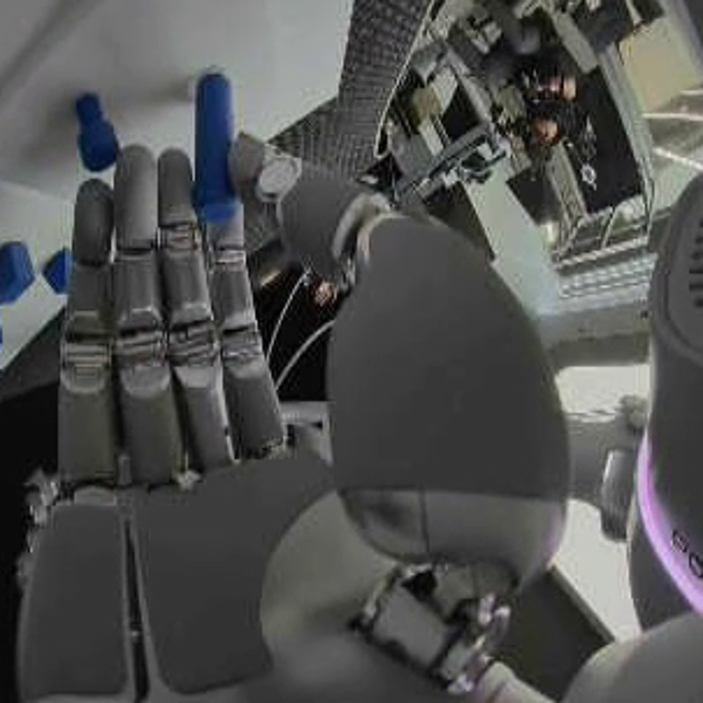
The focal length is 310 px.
Operator: Determine whether the spot at pixel (x=328, y=87) is positioned at a distance of less than 32 cm from the camera. (Y/N)
Robot: Y
Operator: Give me the depth of the short blue peg at (x=216, y=135).
Robot: 9.4 cm
Operator: What's the distance to the spot at pixel (x=272, y=22) from the camera position?
Robot: 9.4 cm
